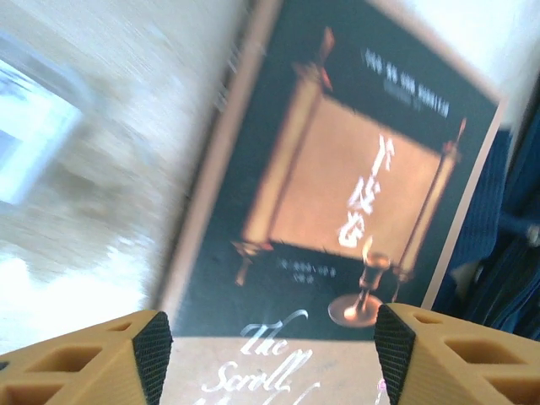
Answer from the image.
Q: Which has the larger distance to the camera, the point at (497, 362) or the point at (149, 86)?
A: point at (149, 86)
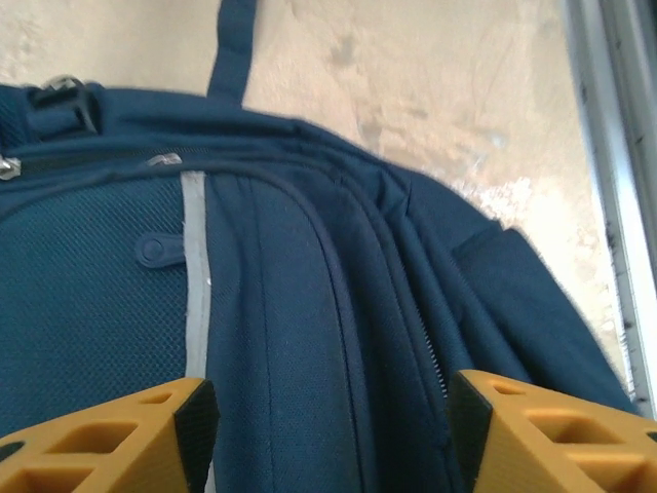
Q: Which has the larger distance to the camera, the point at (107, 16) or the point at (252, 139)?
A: point at (107, 16)
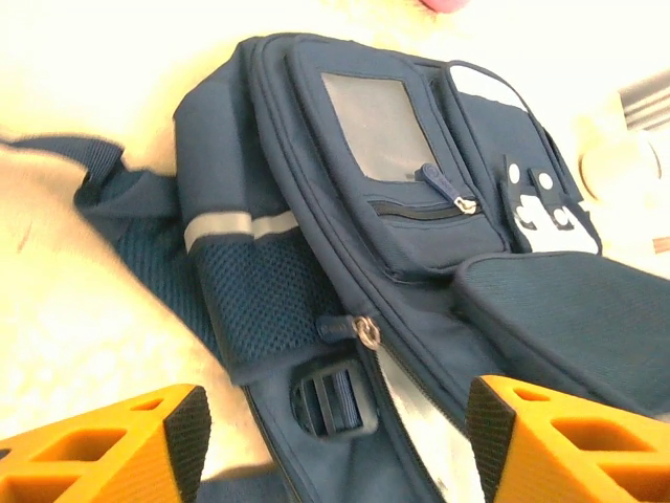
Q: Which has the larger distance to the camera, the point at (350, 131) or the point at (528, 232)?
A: point at (528, 232)
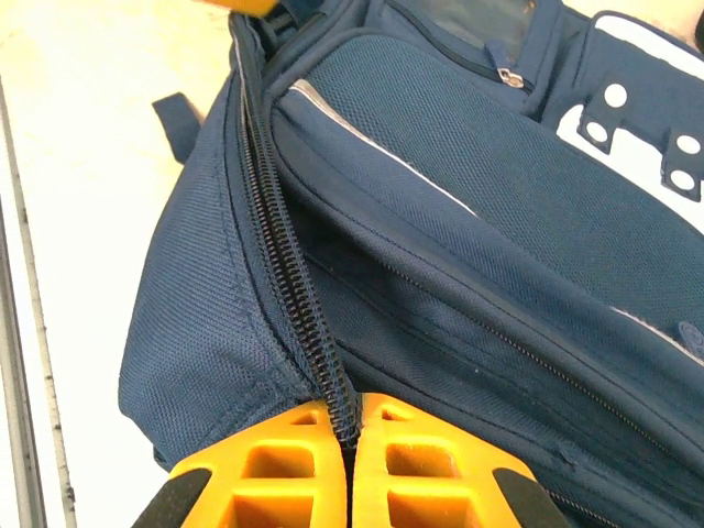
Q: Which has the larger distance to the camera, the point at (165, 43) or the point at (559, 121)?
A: point at (165, 43)
